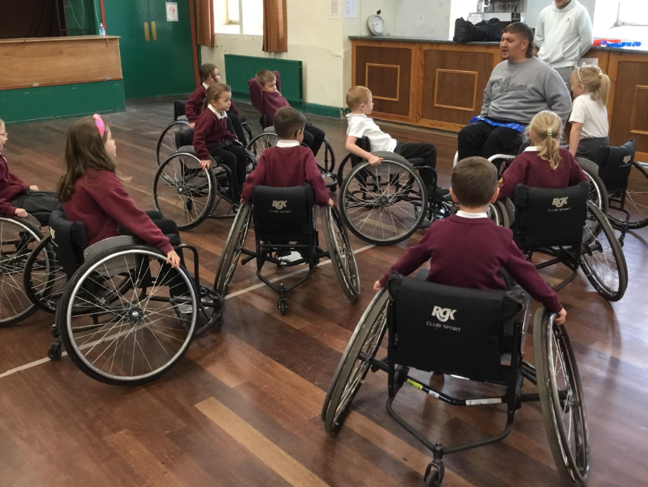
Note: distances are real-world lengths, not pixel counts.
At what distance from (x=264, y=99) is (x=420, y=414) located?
2968 millimetres

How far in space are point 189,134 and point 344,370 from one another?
8.58ft

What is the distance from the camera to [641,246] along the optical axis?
3.53m

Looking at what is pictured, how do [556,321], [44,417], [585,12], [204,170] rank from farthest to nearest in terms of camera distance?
[585,12], [204,170], [44,417], [556,321]

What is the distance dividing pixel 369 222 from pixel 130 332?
175cm

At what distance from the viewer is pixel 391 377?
5.85ft

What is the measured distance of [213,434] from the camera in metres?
2.00

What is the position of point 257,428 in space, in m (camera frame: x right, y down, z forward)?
(-0.22, 0.60, 2.03)

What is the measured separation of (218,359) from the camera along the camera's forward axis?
7.98ft

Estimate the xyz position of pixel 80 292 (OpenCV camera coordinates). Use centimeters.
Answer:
(-89, 18, 227)

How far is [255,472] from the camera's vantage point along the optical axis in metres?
1.82

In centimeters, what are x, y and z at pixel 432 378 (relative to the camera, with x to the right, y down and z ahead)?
(39, 49, 228)

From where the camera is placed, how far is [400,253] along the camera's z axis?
137 inches

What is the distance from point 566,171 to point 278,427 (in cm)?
161

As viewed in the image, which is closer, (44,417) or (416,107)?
(44,417)

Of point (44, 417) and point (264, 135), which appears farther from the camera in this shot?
point (264, 135)

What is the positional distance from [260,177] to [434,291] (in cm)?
136

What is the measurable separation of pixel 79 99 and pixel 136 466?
692 centimetres

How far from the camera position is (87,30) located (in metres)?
8.49

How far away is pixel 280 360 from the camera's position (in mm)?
2423

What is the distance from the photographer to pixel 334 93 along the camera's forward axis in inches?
296

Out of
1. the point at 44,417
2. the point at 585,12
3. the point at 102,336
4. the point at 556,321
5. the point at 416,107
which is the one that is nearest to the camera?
the point at 556,321
